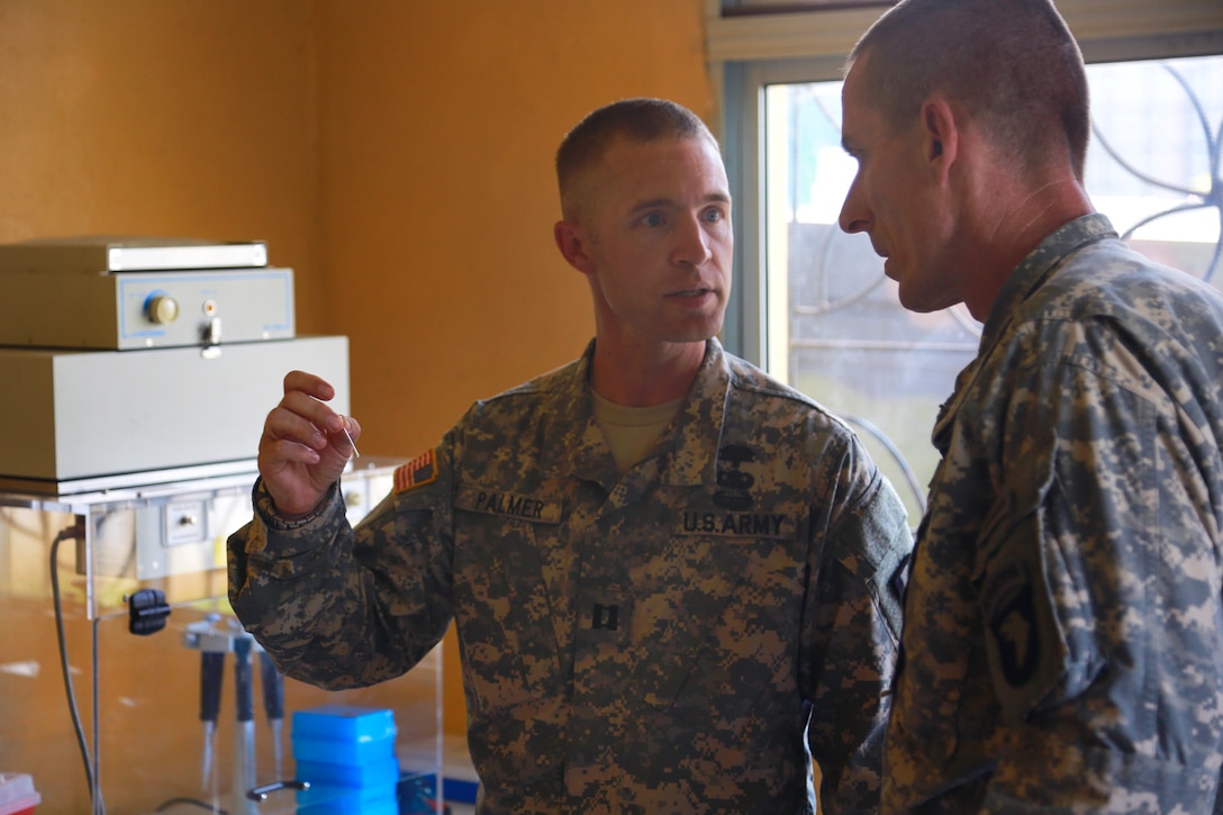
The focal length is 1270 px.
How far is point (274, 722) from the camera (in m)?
2.223
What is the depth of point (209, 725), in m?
2.162
